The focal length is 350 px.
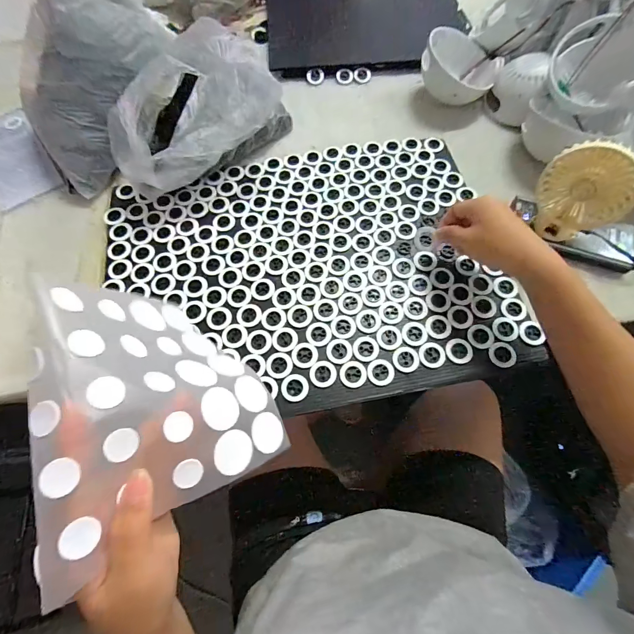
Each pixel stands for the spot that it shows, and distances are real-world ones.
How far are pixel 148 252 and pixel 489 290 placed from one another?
42.1 cm

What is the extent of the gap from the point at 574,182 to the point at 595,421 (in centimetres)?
24.1

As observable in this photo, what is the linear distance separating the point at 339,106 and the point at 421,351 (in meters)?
0.43

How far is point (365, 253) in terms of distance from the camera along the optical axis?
438 millimetres

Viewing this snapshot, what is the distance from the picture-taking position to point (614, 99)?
44.6cm

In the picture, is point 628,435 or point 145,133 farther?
point 145,133

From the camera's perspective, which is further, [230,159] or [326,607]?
[230,159]

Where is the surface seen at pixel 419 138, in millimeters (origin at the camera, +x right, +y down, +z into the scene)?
(155, -271, 530)

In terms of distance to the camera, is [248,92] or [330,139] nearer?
[248,92]

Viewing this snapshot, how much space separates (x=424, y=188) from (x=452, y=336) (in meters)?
0.22

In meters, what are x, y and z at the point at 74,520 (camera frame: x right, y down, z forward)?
(-0.117, 0.098, 0.169)

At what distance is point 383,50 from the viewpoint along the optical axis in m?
0.62

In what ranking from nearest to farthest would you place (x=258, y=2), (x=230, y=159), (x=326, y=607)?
(x=326, y=607) < (x=230, y=159) < (x=258, y=2)

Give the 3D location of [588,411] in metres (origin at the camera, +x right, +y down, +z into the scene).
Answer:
(0.257, 0.089, 0.332)

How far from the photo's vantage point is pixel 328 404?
36.6cm

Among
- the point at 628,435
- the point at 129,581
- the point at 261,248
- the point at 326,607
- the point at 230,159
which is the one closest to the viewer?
the point at 129,581

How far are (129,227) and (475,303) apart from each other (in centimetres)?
44.3

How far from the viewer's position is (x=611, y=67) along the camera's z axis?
482 millimetres

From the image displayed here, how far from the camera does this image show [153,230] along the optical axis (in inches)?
17.97

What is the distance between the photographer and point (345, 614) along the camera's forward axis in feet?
0.87

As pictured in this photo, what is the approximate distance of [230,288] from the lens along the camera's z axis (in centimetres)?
42.0

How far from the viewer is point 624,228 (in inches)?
16.83

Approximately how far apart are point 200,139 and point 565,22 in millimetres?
546
